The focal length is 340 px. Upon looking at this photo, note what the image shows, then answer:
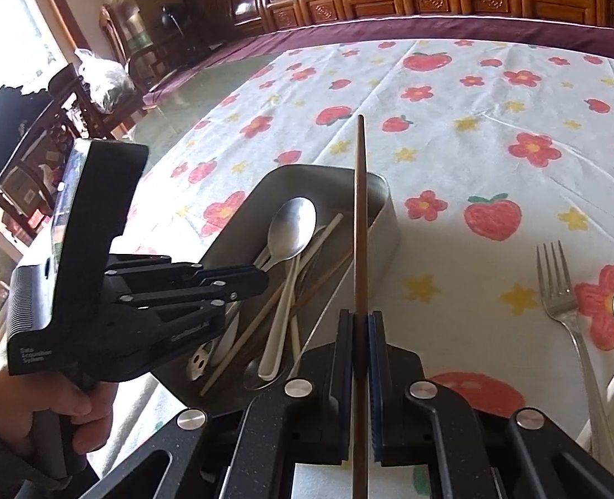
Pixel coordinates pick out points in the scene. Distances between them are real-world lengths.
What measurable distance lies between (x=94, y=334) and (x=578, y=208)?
1.121 feet

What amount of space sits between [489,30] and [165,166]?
91.4 centimetres

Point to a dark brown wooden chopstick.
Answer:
(360, 195)

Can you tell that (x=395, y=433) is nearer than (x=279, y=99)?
Yes

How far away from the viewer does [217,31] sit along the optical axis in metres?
1.61

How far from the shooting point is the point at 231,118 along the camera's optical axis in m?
0.55

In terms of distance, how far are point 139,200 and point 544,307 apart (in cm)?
53.7

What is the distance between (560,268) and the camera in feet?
0.66

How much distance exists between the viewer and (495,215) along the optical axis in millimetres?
250

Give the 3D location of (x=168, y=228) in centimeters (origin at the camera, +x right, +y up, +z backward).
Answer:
(-17.7, 2.5, -41.1)

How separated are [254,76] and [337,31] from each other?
2.029ft

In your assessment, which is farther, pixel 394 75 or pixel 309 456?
pixel 394 75

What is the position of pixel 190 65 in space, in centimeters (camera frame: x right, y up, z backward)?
(-63.0, 91.9, -149.9)

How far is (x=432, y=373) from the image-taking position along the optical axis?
0.20 m

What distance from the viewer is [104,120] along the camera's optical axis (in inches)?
58.15

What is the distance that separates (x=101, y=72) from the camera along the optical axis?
1484mm

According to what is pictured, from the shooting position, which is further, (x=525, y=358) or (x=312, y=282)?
(x=312, y=282)

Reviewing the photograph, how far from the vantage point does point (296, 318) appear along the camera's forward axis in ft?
0.84
